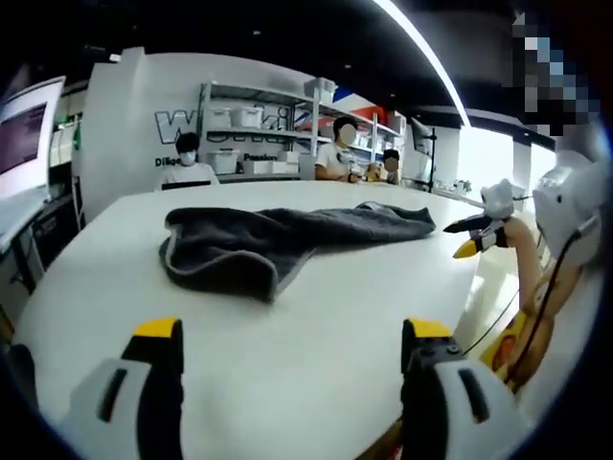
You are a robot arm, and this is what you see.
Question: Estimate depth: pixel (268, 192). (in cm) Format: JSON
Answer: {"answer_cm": 91.5}

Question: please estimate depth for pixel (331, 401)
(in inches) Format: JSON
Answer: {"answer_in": 4.2}

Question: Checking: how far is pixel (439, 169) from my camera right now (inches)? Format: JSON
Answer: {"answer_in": 195.9}

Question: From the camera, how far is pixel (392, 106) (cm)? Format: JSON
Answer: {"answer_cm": 490.1}

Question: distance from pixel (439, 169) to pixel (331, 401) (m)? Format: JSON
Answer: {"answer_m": 6.752}

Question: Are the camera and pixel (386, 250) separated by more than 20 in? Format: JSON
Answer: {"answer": false}

